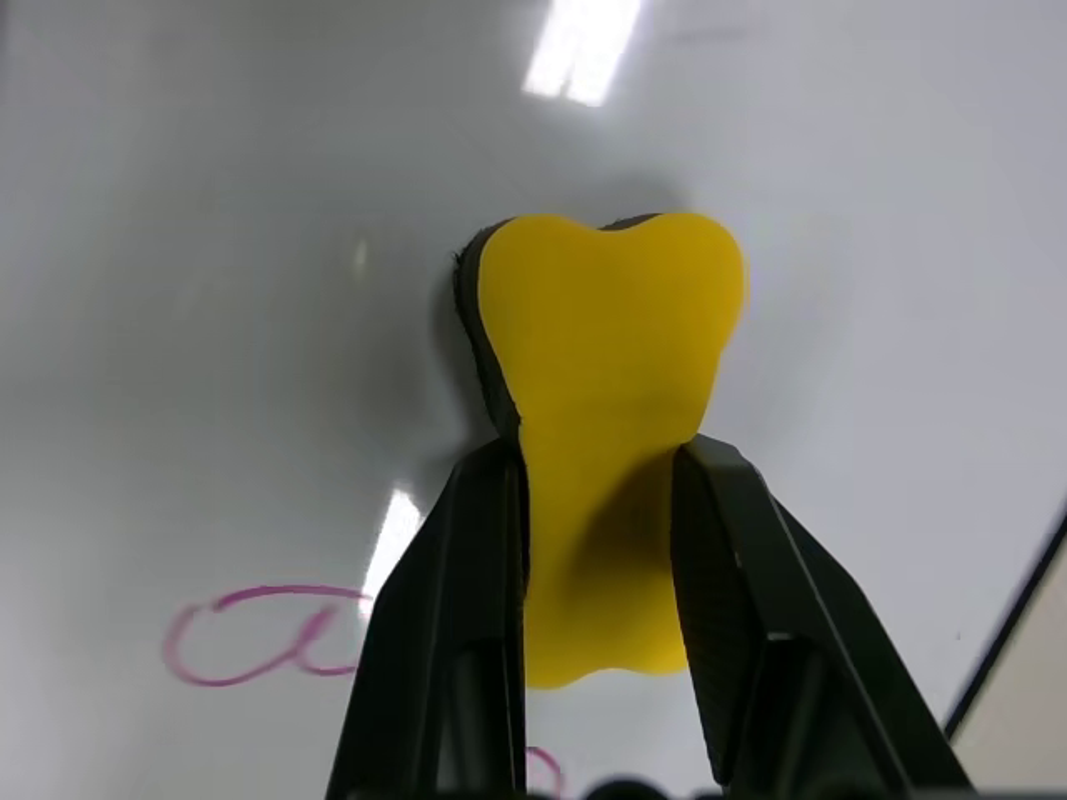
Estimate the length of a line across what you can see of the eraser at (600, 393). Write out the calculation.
Physical size ≈ 6.3 cm
Opposite edges: (598, 229), (604, 669)
Size in the image = √((604 − 598)² + (669 − 229)²) = 440 px
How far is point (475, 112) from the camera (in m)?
0.094
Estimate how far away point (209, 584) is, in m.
0.109
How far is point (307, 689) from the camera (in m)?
0.120
